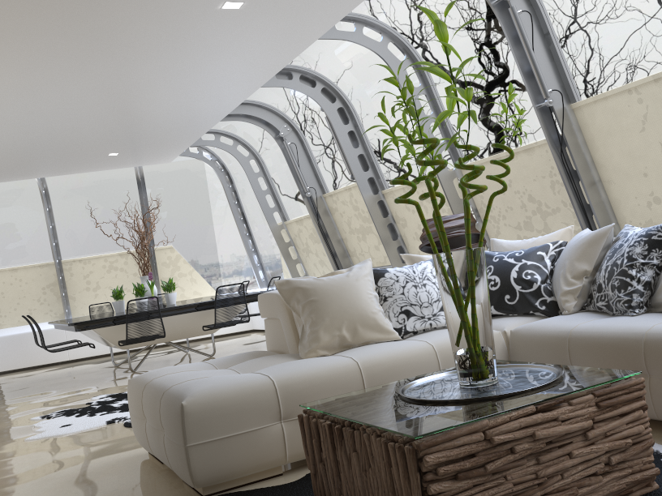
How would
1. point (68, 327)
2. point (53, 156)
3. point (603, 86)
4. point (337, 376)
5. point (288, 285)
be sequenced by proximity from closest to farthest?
point (337, 376), point (288, 285), point (603, 86), point (68, 327), point (53, 156)

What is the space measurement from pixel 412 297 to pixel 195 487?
1.65 meters

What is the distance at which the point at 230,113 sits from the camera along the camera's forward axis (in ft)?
30.7

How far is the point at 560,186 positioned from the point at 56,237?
29.2 feet

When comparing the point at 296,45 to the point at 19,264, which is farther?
the point at 19,264

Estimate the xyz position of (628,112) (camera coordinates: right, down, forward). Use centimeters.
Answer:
(216, -99, 523)

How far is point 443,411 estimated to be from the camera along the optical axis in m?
2.39

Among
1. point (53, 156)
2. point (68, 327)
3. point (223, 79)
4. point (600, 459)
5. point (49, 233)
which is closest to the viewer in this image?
point (600, 459)

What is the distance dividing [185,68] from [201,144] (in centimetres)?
442

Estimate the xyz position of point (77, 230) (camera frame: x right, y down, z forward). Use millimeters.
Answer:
(-4292, -296, 12185)

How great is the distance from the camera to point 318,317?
4.01 meters

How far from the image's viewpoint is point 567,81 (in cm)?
562

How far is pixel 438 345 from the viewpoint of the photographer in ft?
12.6

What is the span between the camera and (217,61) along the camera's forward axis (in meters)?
6.37

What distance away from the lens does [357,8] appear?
6.57m

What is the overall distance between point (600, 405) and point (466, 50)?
15.3ft

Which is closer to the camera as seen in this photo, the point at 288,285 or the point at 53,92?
the point at 288,285

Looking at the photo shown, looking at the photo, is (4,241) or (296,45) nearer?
(296,45)

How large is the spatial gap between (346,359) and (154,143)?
259 inches

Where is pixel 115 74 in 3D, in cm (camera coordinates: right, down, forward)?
(-189, -153, 631)

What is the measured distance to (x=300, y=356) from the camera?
13.1ft

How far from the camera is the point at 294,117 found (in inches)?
374

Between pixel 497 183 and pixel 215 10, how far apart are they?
3.06 meters
